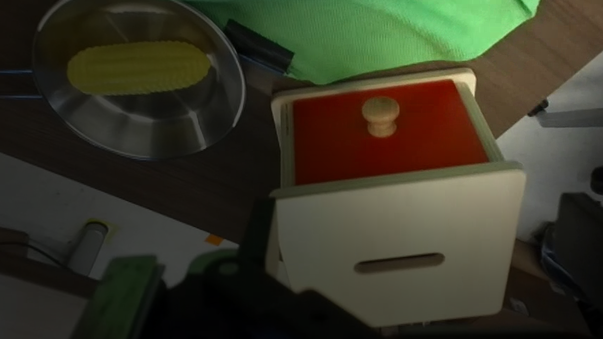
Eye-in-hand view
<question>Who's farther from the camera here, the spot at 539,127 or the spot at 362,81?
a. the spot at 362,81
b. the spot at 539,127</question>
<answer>b</answer>
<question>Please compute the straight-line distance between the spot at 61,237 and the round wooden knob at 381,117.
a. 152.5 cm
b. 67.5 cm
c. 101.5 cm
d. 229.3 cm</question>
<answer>a</answer>
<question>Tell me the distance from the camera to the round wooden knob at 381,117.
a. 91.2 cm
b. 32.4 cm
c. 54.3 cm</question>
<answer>b</answer>
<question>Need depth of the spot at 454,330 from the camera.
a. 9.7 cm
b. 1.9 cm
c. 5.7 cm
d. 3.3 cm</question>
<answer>a</answer>
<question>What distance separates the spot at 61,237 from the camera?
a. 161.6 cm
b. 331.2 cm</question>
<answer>a</answer>
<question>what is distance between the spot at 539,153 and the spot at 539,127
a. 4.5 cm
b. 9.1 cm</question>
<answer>b</answer>
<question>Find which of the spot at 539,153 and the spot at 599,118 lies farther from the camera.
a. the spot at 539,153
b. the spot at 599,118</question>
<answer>a</answer>
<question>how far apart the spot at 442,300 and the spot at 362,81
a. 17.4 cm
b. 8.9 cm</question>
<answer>a</answer>
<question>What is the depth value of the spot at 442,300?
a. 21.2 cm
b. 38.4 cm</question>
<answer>b</answer>
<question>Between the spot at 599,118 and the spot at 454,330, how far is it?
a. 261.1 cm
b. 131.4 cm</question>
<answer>b</answer>
